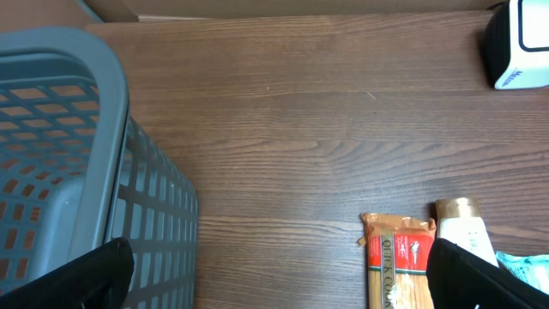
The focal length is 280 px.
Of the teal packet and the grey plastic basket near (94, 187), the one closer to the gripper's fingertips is the grey plastic basket.
